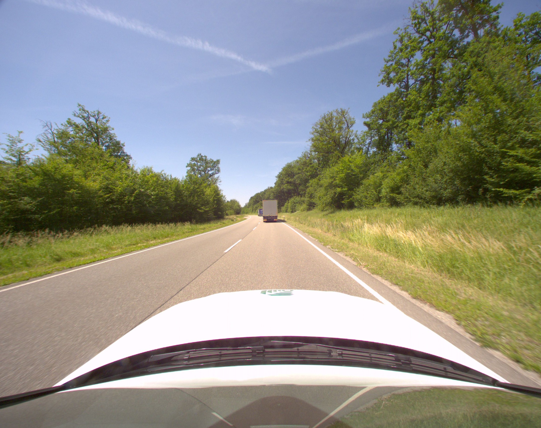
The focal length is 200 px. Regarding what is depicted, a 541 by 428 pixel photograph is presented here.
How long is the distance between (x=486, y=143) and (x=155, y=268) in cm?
1280

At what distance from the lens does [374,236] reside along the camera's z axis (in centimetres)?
868

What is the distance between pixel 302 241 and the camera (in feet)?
35.9

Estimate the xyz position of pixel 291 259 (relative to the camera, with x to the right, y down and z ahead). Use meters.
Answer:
(0.55, 1.51, 6.61)

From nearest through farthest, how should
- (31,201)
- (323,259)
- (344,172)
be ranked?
(323,259) < (31,201) < (344,172)

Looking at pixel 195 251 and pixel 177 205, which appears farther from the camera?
pixel 177 205

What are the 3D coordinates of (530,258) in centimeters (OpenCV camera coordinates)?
(569, 100, 449)

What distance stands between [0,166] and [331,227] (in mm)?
20752

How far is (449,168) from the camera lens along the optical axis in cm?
1080

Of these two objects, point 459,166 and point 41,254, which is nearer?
point 41,254

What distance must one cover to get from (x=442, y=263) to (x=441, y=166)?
8934 mm

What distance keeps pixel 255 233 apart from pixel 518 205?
1345 cm

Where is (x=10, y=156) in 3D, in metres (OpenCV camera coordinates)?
(-15.61, -3.28, 12.00)

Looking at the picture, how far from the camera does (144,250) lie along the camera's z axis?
9182 mm

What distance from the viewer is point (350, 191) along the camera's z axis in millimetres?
24715

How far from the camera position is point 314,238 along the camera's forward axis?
469 inches

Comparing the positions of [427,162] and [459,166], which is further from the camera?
[427,162]

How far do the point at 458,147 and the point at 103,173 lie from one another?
2467cm

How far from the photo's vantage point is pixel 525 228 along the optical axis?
5741mm

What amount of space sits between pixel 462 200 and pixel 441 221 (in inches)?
105

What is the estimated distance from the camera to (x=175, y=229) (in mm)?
19590

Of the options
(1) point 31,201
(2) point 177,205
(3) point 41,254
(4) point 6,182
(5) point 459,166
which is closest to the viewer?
(3) point 41,254

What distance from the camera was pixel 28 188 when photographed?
38.9ft
